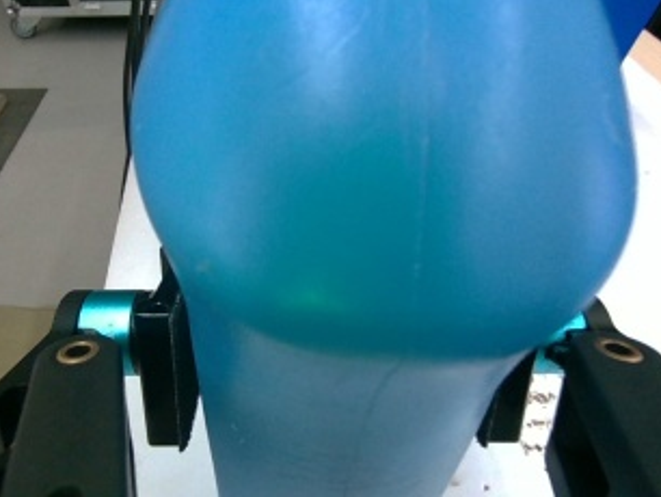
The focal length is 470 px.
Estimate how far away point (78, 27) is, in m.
2.273
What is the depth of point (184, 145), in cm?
5.0
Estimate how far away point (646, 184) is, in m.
0.358
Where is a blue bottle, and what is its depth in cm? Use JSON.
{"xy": [381, 128], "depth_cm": 4.4}
